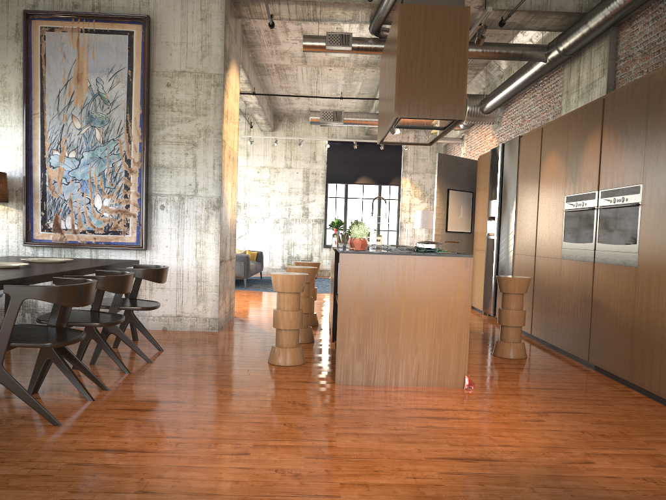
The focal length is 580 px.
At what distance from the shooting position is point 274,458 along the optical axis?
11.8ft

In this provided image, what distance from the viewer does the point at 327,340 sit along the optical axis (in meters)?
7.66

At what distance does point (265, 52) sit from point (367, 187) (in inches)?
293

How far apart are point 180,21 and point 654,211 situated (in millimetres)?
6229

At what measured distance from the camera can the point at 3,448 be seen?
3611 mm

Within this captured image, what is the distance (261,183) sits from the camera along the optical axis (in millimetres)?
18951

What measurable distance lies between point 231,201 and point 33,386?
4651 mm

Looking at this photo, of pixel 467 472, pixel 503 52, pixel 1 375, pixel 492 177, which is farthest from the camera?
pixel 492 177

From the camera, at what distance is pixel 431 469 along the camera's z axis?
352cm

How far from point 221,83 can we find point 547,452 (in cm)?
618

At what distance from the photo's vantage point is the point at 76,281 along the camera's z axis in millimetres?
4614

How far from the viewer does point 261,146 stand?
1888cm

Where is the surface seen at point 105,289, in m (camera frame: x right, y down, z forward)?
(-1.94, 0.18, 4.92)

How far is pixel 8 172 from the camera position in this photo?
7.82m

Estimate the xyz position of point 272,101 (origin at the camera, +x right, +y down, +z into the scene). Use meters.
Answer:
(-1.79, -4.96, 17.16)

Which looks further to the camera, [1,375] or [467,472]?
[1,375]

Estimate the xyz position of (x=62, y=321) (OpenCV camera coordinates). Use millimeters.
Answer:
(-2267, 447, 4835)

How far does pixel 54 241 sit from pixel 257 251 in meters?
9.02

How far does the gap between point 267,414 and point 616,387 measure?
3513 mm

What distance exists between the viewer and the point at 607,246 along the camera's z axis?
6135mm

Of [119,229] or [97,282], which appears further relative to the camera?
[119,229]

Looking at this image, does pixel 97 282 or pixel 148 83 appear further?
pixel 148 83

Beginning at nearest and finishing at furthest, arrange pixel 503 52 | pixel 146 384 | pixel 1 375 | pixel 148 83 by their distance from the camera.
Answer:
pixel 1 375 < pixel 146 384 < pixel 148 83 < pixel 503 52
